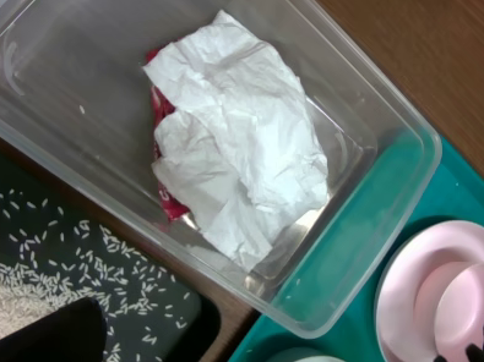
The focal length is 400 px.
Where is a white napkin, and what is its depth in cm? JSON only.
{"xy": [242, 165], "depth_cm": 30.6}
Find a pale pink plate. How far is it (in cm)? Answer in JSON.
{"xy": [455, 241], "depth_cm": 43.7}
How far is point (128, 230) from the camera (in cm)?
32.7
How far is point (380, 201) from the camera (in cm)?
35.9
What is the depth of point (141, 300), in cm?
33.2
